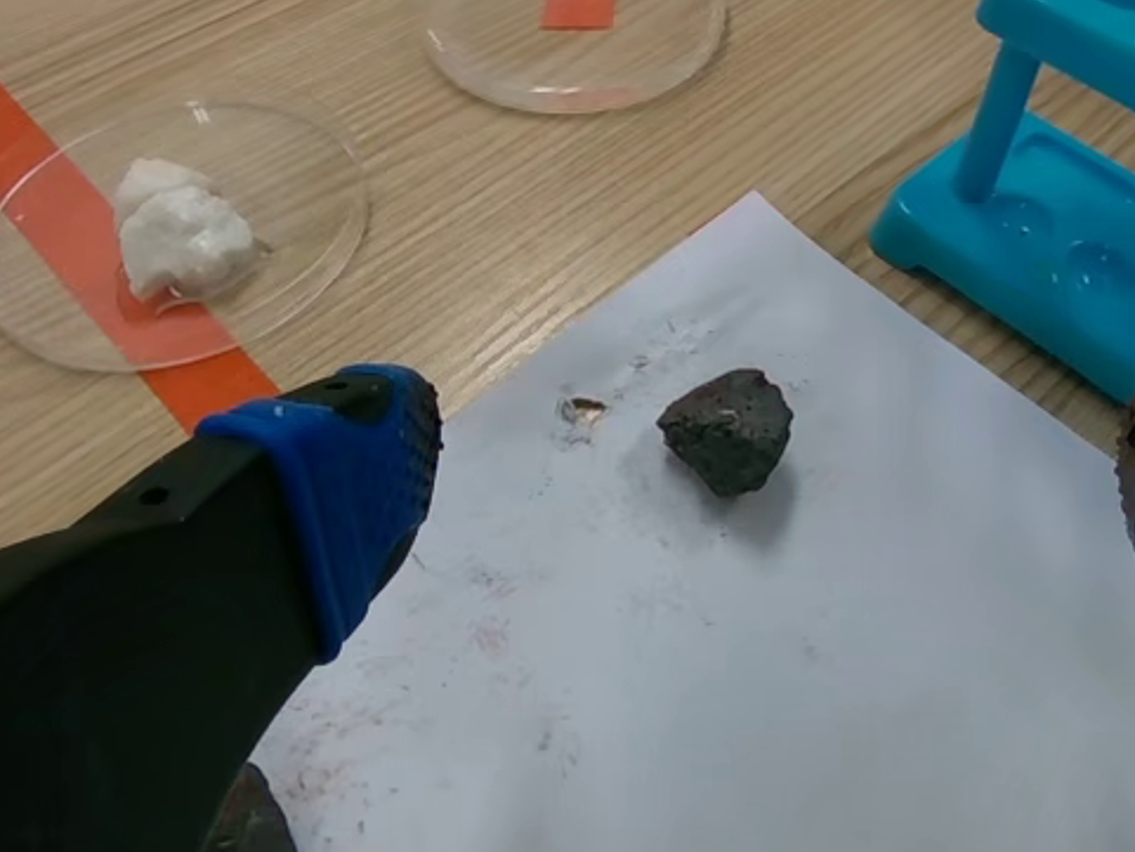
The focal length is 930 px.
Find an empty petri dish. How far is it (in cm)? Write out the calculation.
Position in the image: (576, 10)
Edges: (421, 15), (725, 15)
Span in the image = 725 - 421 = 304 px
Actual span ≈ 9.1 cm
Depth = focal length * actual span / span in the image = 930 * 9.1 / 304 = 27.8 cm
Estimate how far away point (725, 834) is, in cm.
15.4
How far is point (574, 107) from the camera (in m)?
0.255
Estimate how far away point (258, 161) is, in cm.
24.1
